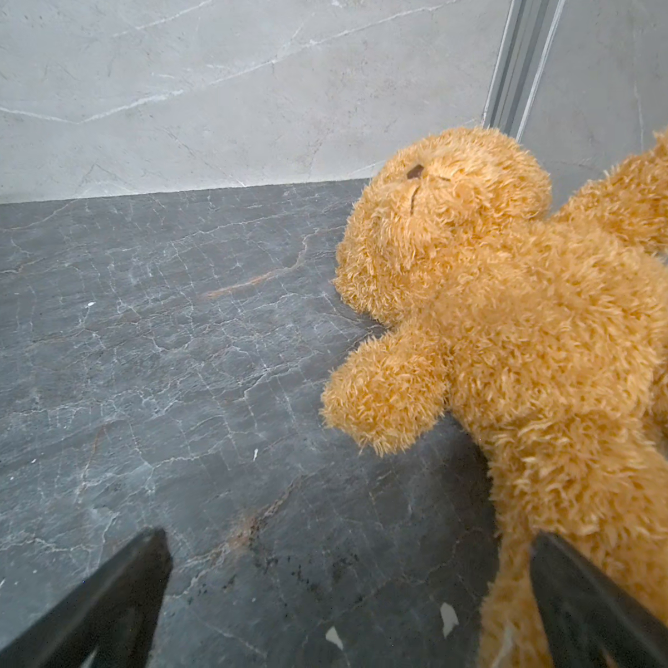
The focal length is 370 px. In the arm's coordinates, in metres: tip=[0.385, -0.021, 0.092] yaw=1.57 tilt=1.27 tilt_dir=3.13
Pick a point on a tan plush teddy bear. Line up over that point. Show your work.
Tan plush teddy bear: at (533, 324)
Spot straight below the gripper: (349, 626)
Error right in the picture ≈ 0.075 m
Error up in the picture ≈ 0.086 m
Picture right, in the arm's axes = (cos(yaw), sin(yaw)) = (cos(1.57), sin(1.57)) = (0.001, 1.000)
Picture up, in the arm's axes = (-sin(yaw), cos(yaw)) = (-1.000, 0.001)
Move = error right × picture right + error up × picture up = 0.075 × (0.001, 1.000) + 0.086 × (-1.000, 0.001) = (-0.086, 0.075) m
New position = tip + move = (0.385, -0.021) + (-0.086, 0.075) = (0.299, 0.054) m
Distance to move = √((-0.086)² + 0.075²) = 0.114 m
Lined up before the move (within 0.02 m)? 0.114 ≥ 0.02, so no
